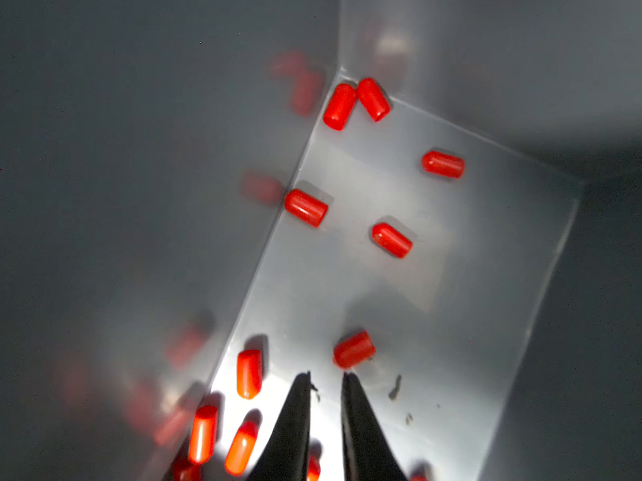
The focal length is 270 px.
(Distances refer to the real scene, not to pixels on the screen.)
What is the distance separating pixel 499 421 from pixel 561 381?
0.107 feet

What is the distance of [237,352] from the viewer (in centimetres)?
12.6

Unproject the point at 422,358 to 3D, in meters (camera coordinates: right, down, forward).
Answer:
(0.046, 0.050, 0.122)

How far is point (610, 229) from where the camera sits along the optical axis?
107 mm

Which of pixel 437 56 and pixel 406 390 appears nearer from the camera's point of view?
pixel 437 56

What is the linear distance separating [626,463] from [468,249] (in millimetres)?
77

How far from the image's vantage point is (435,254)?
12.3cm

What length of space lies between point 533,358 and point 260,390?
0.122 m

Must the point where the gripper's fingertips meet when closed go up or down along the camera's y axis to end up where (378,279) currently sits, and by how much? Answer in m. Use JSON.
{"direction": "up", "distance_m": 0.033}

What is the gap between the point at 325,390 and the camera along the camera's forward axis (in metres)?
0.122

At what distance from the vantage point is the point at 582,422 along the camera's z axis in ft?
0.309

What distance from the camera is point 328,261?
12.5cm

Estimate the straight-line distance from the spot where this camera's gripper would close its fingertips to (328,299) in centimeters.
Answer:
3.7

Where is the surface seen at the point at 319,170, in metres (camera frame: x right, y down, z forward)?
(-0.001, -0.031, 0.128)

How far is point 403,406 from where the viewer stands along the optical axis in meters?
0.121

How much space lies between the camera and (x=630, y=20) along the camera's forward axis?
6.4cm

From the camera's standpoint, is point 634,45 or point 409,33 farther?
point 409,33

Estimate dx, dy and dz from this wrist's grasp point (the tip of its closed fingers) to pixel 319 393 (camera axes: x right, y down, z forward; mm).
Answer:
(-4, 15, 27)

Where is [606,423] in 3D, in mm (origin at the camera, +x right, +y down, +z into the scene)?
(95, 57, 88)

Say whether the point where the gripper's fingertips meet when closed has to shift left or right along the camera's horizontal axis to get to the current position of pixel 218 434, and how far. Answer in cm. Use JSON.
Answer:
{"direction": "left", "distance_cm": 5.0}

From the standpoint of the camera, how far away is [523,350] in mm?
122

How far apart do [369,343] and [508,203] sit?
8.9 centimetres

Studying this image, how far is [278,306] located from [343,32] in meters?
0.112

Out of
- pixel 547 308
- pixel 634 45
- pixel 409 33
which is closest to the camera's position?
pixel 634 45

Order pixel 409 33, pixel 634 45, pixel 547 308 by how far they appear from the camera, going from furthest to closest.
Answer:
pixel 547 308, pixel 409 33, pixel 634 45

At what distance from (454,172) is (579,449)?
105mm

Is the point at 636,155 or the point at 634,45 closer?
the point at 634,45
